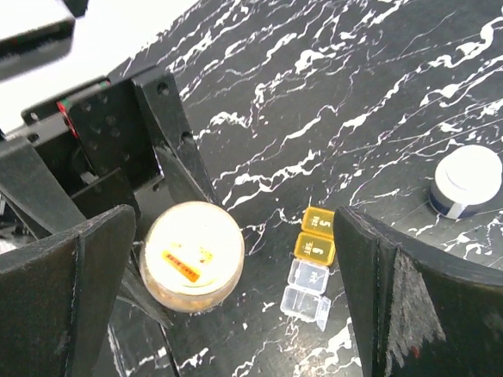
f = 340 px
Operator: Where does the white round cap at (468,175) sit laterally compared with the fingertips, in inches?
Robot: Roughly 7.4 in right for the white round cap at (468,175).
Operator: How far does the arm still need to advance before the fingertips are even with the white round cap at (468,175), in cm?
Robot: Around 8.8 cm to go.
